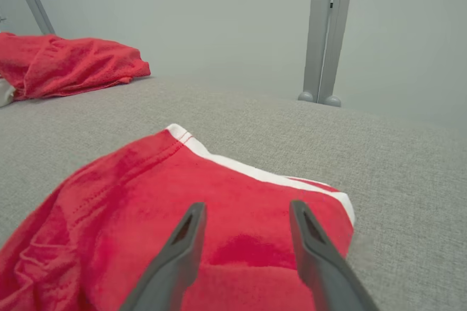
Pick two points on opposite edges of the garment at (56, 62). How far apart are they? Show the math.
True span ≈ 9.5 cm
Endpoints: (51, 34), (63, 96)
Span in pixels = sqrt((63 - 51)^2 + (96 - 34)^2) = 63 px
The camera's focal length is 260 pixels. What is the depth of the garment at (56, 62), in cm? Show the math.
Distance = focal length * true span / span in pixels = 260 * 9.5 / 63 = 39.2 cm
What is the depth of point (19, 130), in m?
0.335
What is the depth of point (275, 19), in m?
0.567
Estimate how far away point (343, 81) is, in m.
0.580
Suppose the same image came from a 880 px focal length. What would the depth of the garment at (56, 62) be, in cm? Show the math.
Distance = focal length * true span / span in pixels = 880 * 9.5 / 63 = 132.7 cm
